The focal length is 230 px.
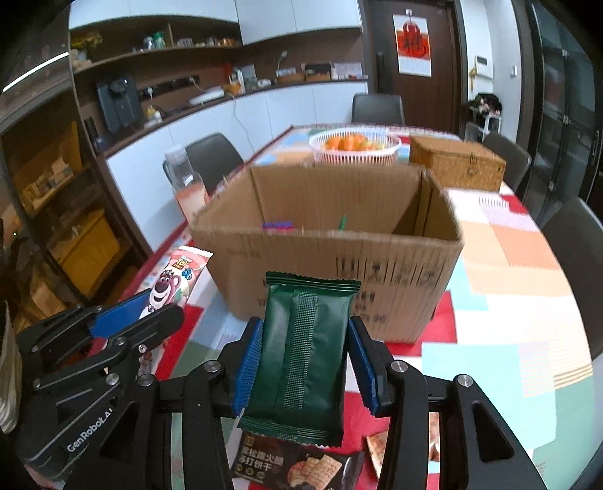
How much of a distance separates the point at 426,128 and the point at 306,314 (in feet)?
8.396

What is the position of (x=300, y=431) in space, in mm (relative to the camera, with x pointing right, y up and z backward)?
(-2, -79, -86)

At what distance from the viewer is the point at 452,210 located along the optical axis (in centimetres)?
16.1

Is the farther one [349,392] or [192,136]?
[192,136]

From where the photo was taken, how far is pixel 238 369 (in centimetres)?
7.7

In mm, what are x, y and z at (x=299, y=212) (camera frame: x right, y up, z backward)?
(-8, 67, -320)

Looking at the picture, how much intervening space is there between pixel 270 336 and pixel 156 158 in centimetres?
112.4

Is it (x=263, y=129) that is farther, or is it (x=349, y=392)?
(x=263, y=129)

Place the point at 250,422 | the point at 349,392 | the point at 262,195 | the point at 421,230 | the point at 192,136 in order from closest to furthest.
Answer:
the point at 250,422, the point at 349,392, the point at 421,230, the point at 262,195, the point at 192,136

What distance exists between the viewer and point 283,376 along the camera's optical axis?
10.1 cm

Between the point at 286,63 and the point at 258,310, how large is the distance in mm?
2328

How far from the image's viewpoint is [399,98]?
1.284m

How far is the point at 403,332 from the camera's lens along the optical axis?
219 millimetres

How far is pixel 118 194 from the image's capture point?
0.713 meters

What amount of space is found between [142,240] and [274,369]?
3.618 feet

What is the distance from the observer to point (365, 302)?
0.196 meters

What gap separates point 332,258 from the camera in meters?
0.169

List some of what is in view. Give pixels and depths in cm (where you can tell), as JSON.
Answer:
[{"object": "fruit basket", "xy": [354, 149], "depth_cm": 52.0}, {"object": "patchwork tablecloth", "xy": [508, 287]}, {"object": "open cardboard box", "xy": [339, 271], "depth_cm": 17.7}, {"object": "dark green snack packet", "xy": [301, 358], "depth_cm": 10.4}, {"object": "dark cracker packet", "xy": [297, 466]}, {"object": "wicker box", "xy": [458, 162], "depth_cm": 42.6}]
